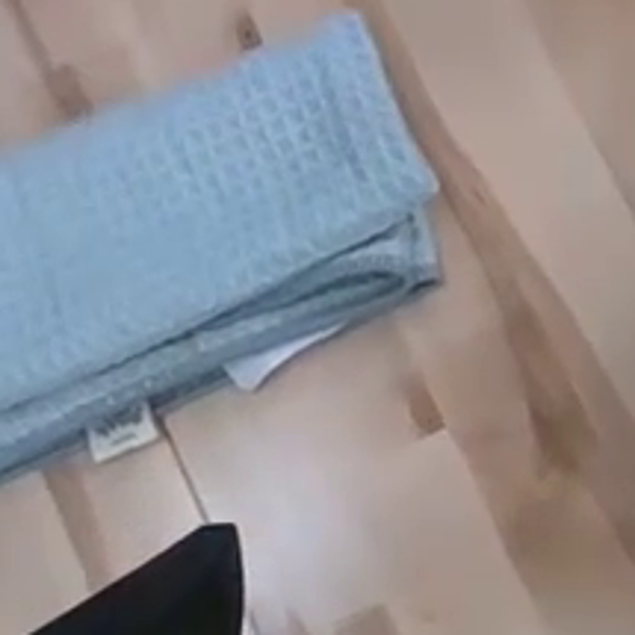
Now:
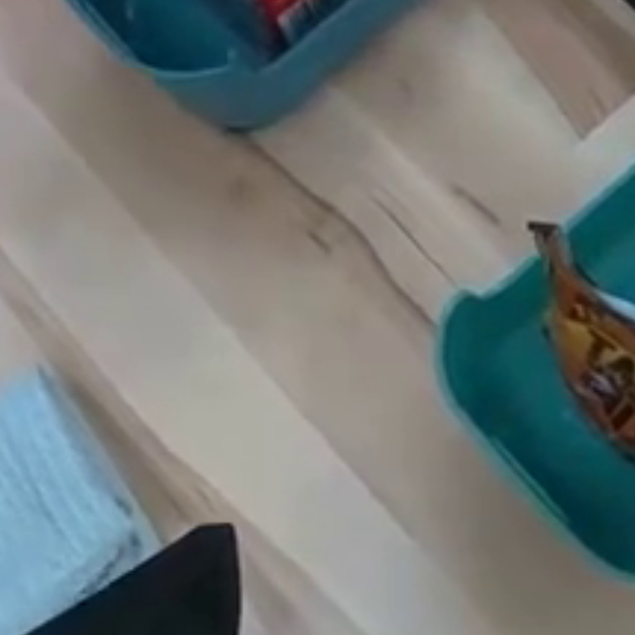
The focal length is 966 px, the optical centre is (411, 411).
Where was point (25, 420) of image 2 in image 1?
[344, 60]
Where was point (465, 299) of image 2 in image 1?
out of view
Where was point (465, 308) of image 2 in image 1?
out of view
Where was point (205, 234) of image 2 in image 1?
out of view
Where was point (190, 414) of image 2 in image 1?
[483, 114]
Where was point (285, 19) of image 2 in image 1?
out of view
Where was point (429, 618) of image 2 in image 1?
out of view
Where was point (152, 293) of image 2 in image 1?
out of view
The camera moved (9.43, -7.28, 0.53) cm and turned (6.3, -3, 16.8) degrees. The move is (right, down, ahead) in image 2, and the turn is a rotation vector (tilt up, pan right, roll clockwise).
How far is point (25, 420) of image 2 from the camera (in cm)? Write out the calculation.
Same point in image 1: (344, 60)
Lens distortion: small
With the camera's turn undone = (344, 60) rotated by (-6.3, 3, -16.8) degrees = (315, 201)
Disparity in x = 315 - 25 = 290 px
Pixels from centre = 315 - 411 = -96 px
Depth = (focal length * move right - pixels from centre * move ahead) / disparity = (966 * 9.43 - (-96) * 0.53) / 290 = (9109.38 - (-50.88)) / 290 = 9160.26 / 290 = 31.6 cm
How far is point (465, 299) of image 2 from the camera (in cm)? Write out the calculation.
Same point in image 1: out of view, so can't triangulate
Estimated depth: about 27.6 cm
